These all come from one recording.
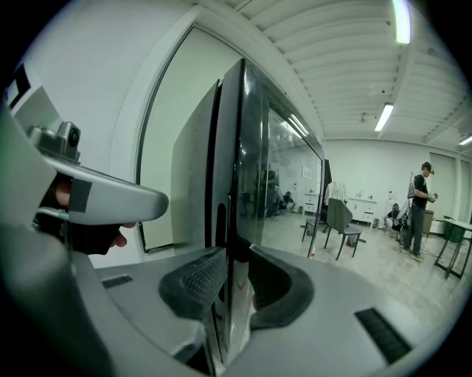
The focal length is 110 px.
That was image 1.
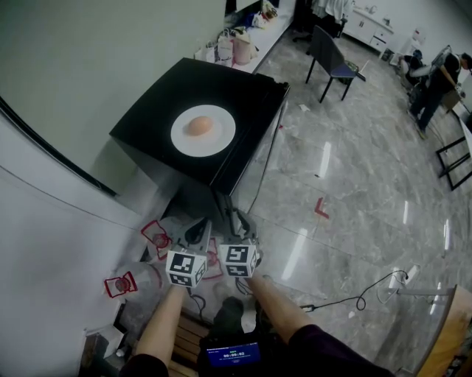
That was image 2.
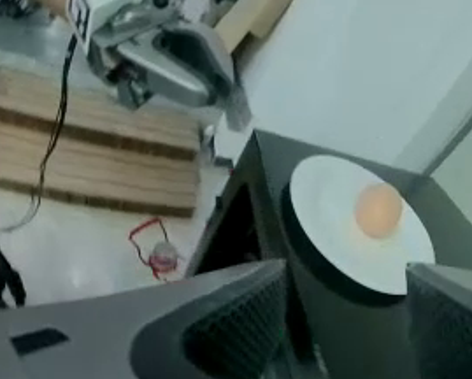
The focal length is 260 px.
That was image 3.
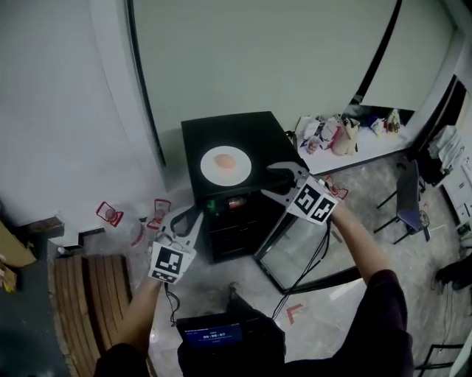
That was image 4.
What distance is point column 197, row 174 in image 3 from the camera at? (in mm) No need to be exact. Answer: 1541 mm
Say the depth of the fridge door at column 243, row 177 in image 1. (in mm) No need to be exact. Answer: 97 mm
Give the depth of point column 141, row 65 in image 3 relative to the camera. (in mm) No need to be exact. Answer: 215 mm
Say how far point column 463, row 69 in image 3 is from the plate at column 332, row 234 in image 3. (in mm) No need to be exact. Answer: 561 mm
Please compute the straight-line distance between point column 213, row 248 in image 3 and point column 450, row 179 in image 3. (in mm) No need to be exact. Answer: 645 mm
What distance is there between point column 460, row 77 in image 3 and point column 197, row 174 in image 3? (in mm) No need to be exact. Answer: 1340 mm
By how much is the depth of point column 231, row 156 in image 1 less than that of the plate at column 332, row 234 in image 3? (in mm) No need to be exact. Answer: 110 mm
